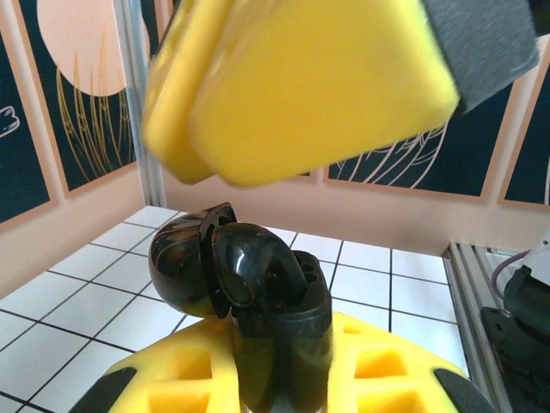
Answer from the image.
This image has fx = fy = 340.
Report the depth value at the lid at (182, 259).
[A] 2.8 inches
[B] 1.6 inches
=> A
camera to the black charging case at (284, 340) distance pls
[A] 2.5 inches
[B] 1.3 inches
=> A
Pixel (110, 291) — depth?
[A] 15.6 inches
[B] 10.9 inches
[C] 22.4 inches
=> C
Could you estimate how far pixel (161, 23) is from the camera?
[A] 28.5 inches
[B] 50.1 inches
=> A
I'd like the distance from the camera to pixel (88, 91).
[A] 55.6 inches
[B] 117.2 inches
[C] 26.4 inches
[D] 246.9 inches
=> C
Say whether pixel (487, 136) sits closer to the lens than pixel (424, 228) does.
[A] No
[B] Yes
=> B
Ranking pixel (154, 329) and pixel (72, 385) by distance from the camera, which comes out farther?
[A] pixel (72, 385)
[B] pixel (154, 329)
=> B
